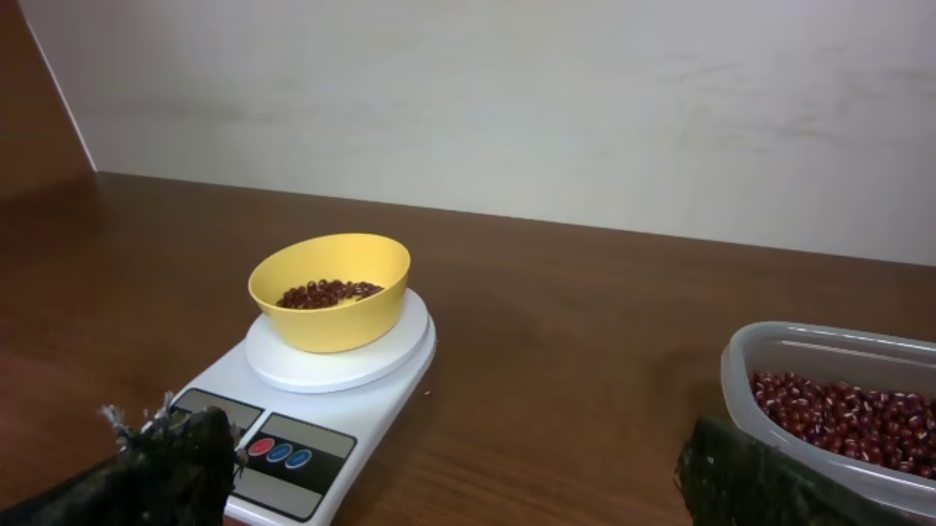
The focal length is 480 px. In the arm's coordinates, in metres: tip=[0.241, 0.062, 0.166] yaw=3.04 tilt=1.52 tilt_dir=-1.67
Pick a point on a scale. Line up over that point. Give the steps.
Scale: pixel (300, 417)
Spot straight below the gripper: below the image
Error right in the image ≈ -0.115 m
Error up in the image ≈ 0.161 m
Image right, in the arm's axes = (cos(yaw), sin(yaw)) = (cos(3.04), sin(3.04)) = (-0.995, 0.101)
Image up, in the arm's axes = (-sin(yaw), cos(yaw)) = (-0.101, -0.995)
Move = error right × image right + error up × image up = -0.115 × (-0.995, 0.101) + 0.161 × (-0.101, -0.995) = (0.098, -0.172) m
Goal = tip + move = (0.241, 0.062) + (0.098, -0.172) = (0.339, -0.110) m
Length of the move = √(0.098² + (-0.172)²) = 0.198 m
Lined up already (within 0.02 m)? 0.198 ≥ 0.02, so no
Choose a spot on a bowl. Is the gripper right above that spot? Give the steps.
Bowl: pixel (329, 317)
Spot straight below the gripper: below the image
Error right in the image ≈ -0.093 m
Error up in the image ≈ 0.191 m
Image right, in the arm's axes = (cos(yaw), sin(yaw)) = (cos(3.04), sin(3.04)) = (-0.995, 0.101)
Image up, in the arm's axes = (-sin(yaw), cos(yaw)) = (-0.101, -0.995)
Move = error right × image right + error up × image up = -0.093 × (-0.995, 0.101) + 0.191 × (-0.101, -0.995) = (0.073, -0.199) m
Goal = tip + move = (0.241, 0.062) + (0.073, -0.199) = (0.314, -0.137) m
Length of the move = √(0.073² + (-0.199)²) = 0.212 m
Lined up (within 0.02 m)? 0.212 ≥ 0.02, so no
